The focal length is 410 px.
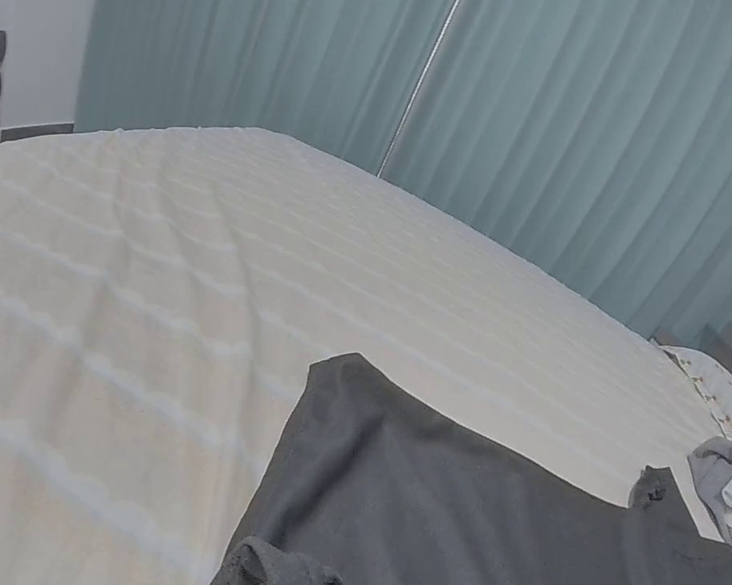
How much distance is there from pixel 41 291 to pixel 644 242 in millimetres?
1887

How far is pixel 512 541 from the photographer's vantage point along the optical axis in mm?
264

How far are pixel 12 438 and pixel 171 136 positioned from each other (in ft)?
2.567

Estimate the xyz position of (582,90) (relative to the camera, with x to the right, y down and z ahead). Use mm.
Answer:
(787, -742, 1420)

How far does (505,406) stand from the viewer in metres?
0.431

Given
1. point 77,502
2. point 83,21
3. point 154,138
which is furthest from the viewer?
point 83,21

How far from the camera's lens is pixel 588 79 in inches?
55.11

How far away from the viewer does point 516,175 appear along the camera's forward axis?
62.45 inches

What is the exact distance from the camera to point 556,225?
1613 mm

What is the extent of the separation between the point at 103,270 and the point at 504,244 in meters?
1.587

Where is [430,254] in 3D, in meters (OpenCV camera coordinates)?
(0.122, -0.072, 0.801)

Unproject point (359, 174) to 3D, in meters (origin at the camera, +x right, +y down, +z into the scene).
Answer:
(-0.014, -0.346, 1.238)

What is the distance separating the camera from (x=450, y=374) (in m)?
0.430

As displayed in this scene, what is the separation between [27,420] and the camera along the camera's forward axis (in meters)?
0.170

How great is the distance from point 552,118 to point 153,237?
4.992ft

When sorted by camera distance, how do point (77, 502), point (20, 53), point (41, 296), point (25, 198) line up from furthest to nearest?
point (20, 53) → point (25, 198) → point (41, 296) → point (77, 502)

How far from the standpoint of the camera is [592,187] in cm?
153.4

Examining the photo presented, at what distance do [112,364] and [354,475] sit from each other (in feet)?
0.578

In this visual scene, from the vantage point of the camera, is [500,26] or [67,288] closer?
[67,288]

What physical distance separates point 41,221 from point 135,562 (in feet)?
1.175

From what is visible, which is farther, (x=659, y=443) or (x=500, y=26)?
(x=500, y=26)

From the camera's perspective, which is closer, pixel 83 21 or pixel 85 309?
pixel 85 309

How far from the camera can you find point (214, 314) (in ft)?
1.087
